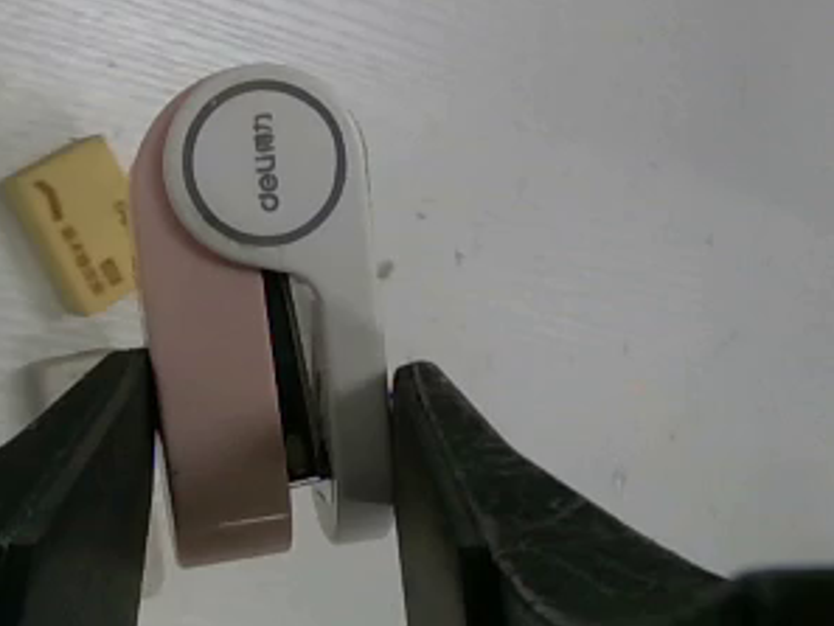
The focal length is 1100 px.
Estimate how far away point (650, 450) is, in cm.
33.4
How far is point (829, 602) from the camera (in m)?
0.033
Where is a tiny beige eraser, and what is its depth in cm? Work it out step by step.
Pixel: (71, 225)
Opposite edges: (49, 156), (125, 297)
Size in pixels = sqrt((125 - 49)^2 + (297 - 156)^2) = 160 px
Physical size: about 3.3 cm
Distance from the camera = focal length * physical size / size in pixels = 1100 * 3.3 / 160 = 22.7 cm
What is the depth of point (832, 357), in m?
0.385
